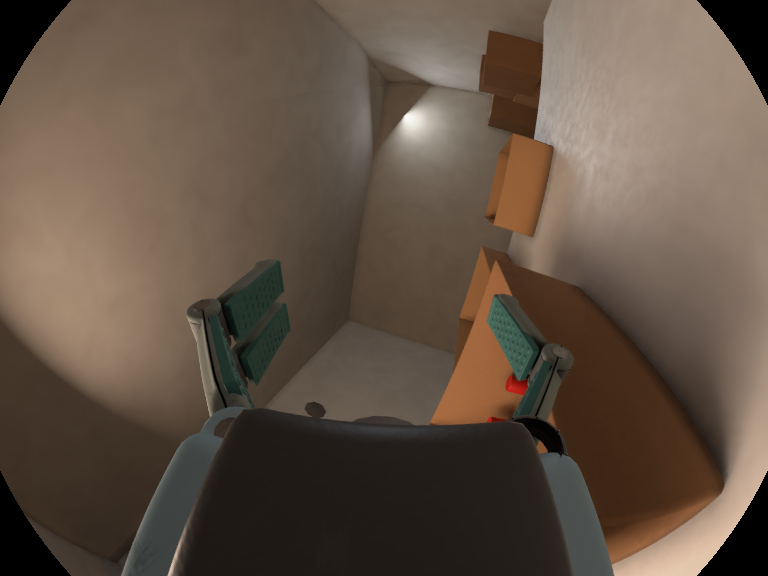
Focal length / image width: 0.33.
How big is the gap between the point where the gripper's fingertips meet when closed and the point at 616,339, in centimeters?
33.8

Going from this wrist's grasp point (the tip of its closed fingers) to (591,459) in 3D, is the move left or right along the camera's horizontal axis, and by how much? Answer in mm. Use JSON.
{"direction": "right", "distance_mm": 118}

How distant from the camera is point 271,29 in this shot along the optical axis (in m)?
1.05

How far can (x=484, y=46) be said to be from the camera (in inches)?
63.50

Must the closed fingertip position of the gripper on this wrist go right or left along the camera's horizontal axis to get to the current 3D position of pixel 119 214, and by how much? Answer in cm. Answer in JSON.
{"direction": "left", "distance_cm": 134.3}

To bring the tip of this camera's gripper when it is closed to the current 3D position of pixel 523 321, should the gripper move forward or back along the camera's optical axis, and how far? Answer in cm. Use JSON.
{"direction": "back", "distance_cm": 2.8}

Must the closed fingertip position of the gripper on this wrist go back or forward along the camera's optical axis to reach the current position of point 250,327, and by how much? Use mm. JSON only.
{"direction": "back", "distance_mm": 33}

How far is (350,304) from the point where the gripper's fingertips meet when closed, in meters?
4.62

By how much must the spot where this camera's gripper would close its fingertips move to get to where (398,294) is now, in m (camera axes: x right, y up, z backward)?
(0.243, -0.101, -4.197)

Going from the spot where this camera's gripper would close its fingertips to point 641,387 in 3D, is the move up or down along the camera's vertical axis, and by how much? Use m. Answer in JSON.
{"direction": "down", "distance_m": 0.090}

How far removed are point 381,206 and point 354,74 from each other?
2069 mm

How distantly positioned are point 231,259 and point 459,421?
6.039ft

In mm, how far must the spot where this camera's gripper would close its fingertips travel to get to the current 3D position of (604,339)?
303

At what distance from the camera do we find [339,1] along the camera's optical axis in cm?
119.7

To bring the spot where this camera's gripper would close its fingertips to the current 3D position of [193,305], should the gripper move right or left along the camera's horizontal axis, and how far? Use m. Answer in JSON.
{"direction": "left", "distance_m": 0.075}

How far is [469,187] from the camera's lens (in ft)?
11.16

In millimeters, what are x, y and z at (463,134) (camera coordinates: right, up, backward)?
(1158, 2236, -3148)

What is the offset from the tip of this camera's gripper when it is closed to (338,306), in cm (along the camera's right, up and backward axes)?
(-75.1, -29.5, -403.3)

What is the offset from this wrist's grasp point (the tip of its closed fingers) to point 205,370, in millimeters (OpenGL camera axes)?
(-53, -14, 74)

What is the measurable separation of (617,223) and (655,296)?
19.8 cm
